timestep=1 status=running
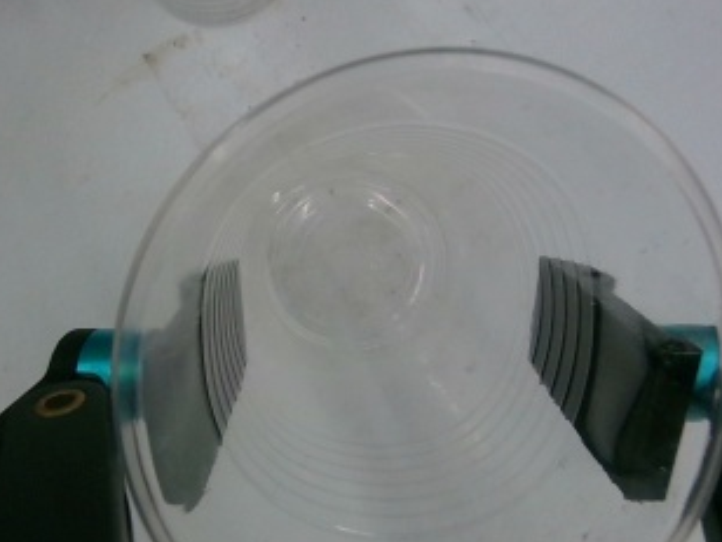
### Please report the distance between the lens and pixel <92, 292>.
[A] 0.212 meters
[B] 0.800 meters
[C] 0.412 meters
[A]

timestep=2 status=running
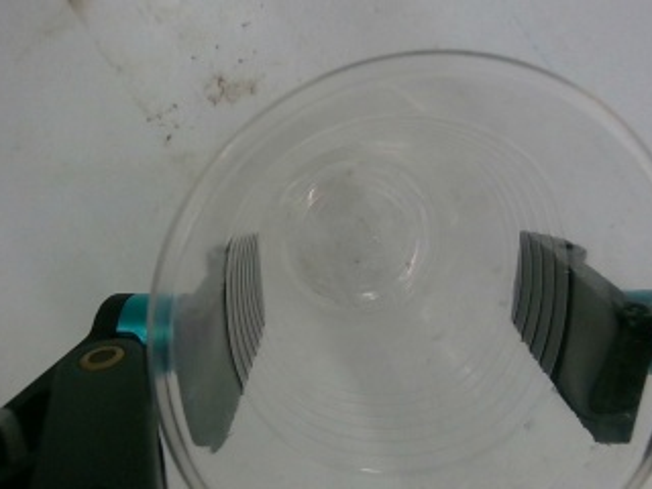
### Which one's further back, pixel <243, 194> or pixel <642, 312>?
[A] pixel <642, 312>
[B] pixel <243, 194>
[B]

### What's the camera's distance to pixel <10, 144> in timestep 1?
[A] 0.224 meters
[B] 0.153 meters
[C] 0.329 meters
[A]

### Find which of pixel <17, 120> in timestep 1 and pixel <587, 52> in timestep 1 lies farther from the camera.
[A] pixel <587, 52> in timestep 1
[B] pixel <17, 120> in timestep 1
[A]

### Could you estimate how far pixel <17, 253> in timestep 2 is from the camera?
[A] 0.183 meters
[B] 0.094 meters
[A]

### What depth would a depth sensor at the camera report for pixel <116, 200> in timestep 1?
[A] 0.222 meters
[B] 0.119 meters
[A]

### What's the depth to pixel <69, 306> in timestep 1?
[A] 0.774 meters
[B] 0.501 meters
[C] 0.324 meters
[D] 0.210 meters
[D]

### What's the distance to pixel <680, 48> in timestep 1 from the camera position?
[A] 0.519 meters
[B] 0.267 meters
[B]

